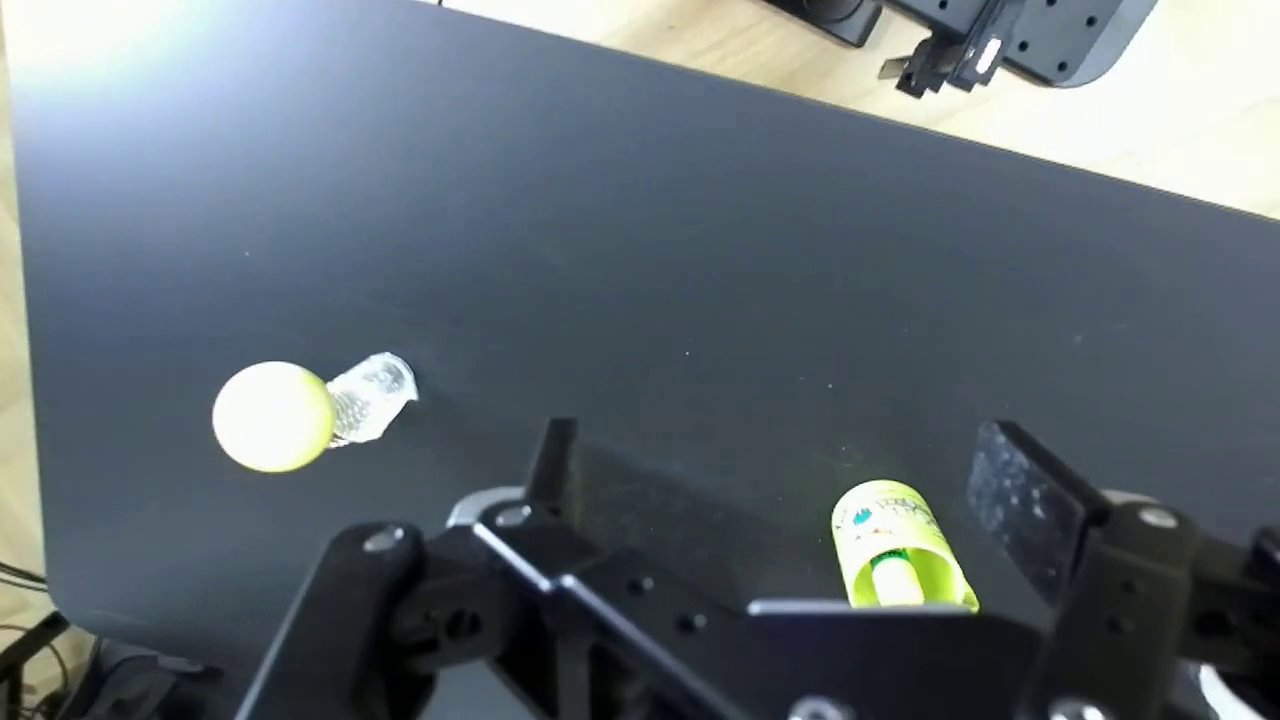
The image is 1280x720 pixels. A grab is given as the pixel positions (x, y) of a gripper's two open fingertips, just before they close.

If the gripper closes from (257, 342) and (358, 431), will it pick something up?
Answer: No

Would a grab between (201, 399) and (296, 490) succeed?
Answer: No

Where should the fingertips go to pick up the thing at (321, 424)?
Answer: [[220, 377], [321, 467]]

